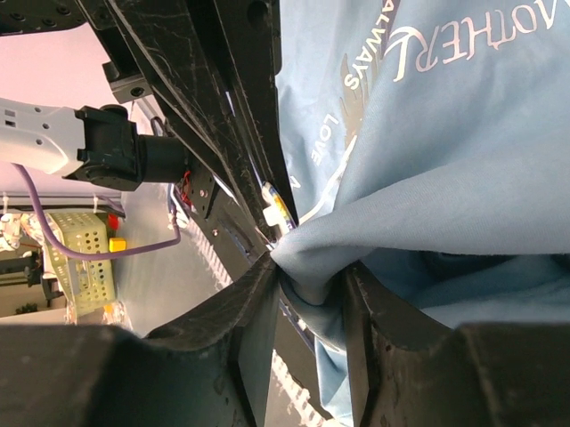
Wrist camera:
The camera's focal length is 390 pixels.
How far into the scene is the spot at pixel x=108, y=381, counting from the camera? 3.3 cm.
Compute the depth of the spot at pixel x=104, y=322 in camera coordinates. 91.7 cm.
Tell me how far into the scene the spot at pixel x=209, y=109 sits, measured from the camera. 13.2 cm.
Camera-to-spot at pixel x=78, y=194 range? 82.0 cm.
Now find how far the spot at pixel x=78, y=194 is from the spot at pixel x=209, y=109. 79.3 cm.
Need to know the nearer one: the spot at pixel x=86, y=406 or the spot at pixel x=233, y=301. The spot at pixel x=86, y=406.
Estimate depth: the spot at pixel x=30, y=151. 40.4 cm.
